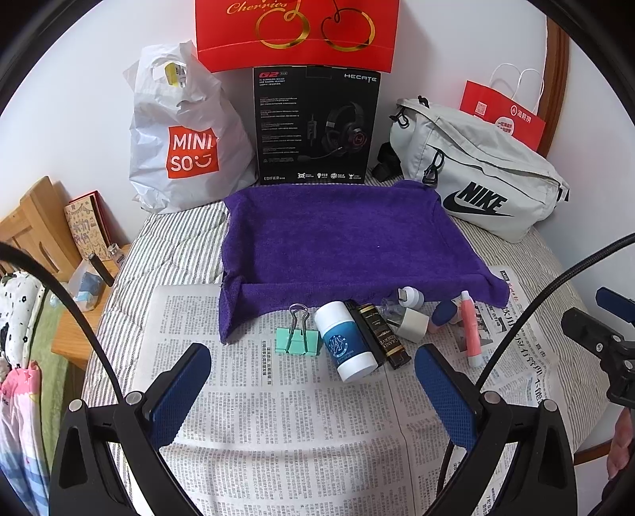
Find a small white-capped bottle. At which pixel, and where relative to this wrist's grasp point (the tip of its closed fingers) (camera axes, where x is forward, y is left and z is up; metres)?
(412, 325), offset (0.104, -0.103, -0.017)

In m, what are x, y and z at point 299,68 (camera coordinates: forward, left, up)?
(0.278, 0.022, 0.326)

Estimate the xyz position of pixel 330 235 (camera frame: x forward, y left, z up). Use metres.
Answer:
(0.349, -0.024, 0.058)

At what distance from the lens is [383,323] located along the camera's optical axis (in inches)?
9.85

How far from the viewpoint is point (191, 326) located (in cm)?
24.9

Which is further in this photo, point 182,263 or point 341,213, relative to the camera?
point 341,213

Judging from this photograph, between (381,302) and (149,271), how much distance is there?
12.84 inches

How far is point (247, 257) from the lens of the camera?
0.303 metres

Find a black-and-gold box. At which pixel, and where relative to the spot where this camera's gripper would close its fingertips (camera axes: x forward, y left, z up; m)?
[383, 333], offset (0.112, -0.073, -0.026)

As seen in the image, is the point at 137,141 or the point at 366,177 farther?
the point at 366,177

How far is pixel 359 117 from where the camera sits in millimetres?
356

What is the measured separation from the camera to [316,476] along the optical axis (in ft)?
0.505

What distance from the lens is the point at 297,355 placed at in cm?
23.7

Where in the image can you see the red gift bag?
(298, 31)

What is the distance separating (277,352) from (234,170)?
31.2cm

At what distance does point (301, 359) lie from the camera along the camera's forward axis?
235 mm

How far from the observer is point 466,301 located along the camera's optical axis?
0.239m

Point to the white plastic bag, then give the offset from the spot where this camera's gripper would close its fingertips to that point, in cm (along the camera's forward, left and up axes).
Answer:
(178, 146), offset (16.1, 20.6, 23.2)

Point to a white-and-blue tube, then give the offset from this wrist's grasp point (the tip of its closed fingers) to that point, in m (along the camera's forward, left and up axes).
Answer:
(346, 341), offset (0.084, -0.030, -0.024)

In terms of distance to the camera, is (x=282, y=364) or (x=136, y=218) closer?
(x=282, y=364)

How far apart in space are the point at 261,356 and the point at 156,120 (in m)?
0.362

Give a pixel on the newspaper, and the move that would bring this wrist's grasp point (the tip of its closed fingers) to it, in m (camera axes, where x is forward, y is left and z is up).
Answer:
(277, 436), offset (0.049, 0.032, -0.107)

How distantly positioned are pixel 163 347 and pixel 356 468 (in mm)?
232
